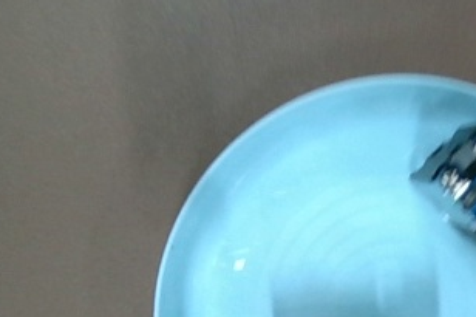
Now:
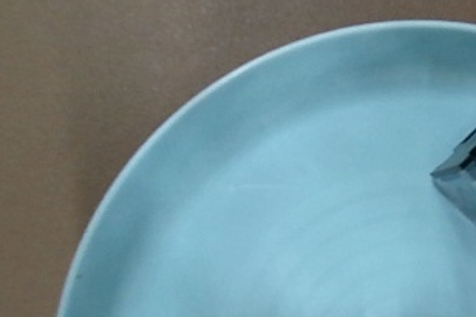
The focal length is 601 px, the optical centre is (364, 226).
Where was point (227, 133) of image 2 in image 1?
[271, 149]
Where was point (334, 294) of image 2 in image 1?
[341, 258]
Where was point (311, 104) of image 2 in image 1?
[328, 128]
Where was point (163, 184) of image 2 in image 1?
[227, 184]
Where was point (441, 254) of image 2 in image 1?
[415, 231]
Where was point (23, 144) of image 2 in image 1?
[122, 152]
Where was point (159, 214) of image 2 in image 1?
[223, 203]
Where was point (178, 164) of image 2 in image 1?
[238, 170]
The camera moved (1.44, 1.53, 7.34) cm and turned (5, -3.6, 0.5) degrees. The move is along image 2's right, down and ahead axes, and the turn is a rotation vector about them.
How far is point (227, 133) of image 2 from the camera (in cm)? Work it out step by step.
Match in image 1: (271, 149)
Lens distortion: small
Without the rotation = (271, 149) rotated by (-5, 3.6, -0.5) degrees = (309, 203)
Shift in x = 309 - 227 = 82 px
Pixels from centre = 309 - 364 = -55 px
Depth = (focal length · move right - pixels from centre · move ahead) / shift = (601 · 1.44 - (-55) · 7.34) / 82 = (865.44 - (-403.7)) / 82 = 1269.14 / 82 = 15.5 cm
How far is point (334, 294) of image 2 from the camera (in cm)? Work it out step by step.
Match in image 1: (341, 258)
Lens distortion: small
Without the rotation = (341, 258) rotated by (-5, 3.6, -0.5) degrees = (379, 311)
Shift in x = 379 - 334 = 45 px
Pixels from centre = 379 - 364 = 15 px
Depth = (focal length · move right - pixels from centre · move ahead) / shift = (601 · 1.44 - 15 · 7.34) / 45 = (865.44 - 110.1) / 45 = 755.34 / 45 = 16.8 cm
